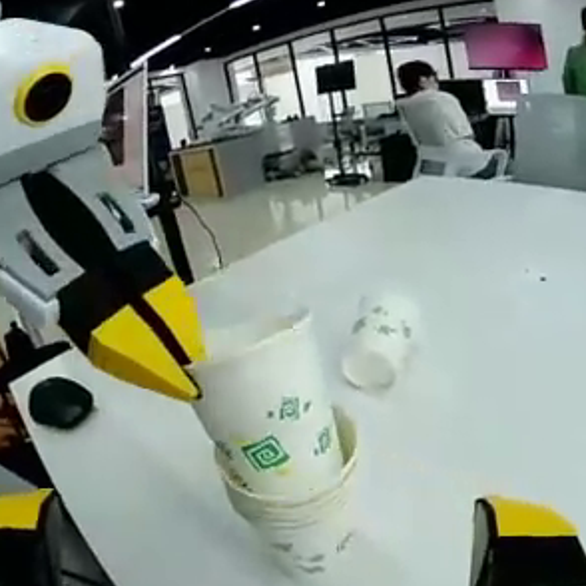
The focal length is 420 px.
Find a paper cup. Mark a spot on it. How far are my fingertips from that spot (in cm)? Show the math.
Where the fingertips would meet: at (299, 469), depth ≈ 12.8 cm
Paper cup: at (264, 409), depth ≈ 16.1 cm
Forward = object depth - fingertip depth = 16.1 - 12.8 = 3.3 cm
Right of the fingertips ≈ -1.1 cm
Down from the fingertips ≈ -1.2 cm
Distance = √(forward² + right² + down²) = √(3.3² + (-1.1)² + (-1.2)²) = 3.7 cm
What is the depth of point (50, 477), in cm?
34.5
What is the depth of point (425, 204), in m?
0.913
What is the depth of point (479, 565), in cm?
7.7
